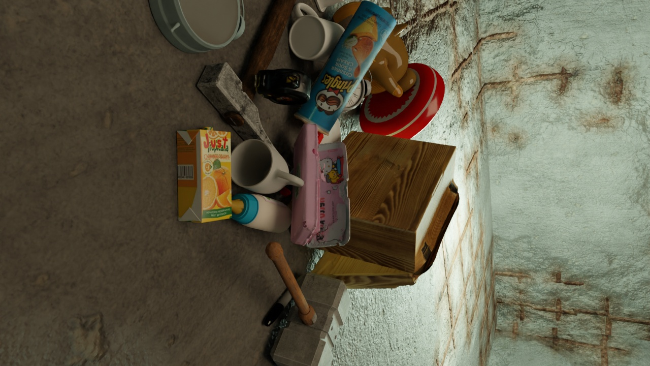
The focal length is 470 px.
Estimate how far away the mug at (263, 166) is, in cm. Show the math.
Opposite edges: (232, 181), (303, 181)
Physical span across the view ~ 10.5 cm
Span in pixels = 303 - 232 = 71 px
Distance from the camera = focal length * physical span / span in pixels = 470 * 10.5 / 71 = 69.5 cm
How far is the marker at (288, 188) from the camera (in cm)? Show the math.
Opposite edges: (323, 134), (282, 197)
Physical span across the view ~ 13.2 cm
Span in pixels = sqrt((323 - 282)**2 + (197 - 134)**2) = 75 px
Distance from the camera = focal length * physical span / span in pixels = 470 * 13.2 / 75 = 82.7 cm
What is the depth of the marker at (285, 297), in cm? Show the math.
Opposite edges: (303, 274), (264, 325)
Physical span across the view ~ 11.2 cm
Span in pixels = sqrt((303 - 264)**2 + (325 - 274)**2) = 64 px
Distance from the camera = focal length * physical span / span in pixels = 470 * 11.2 / 64 = 82.2 cm
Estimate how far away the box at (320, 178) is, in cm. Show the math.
Opposite edges: (315, 125), (315, 248)
Physical span across the view ~ 19.9 cm
Span in pixels = 248 - 125 = 123 px
Distance from the camera = focal length * physical span / span in pixels = 470 * 19.9 / 123 = 76.0 cm
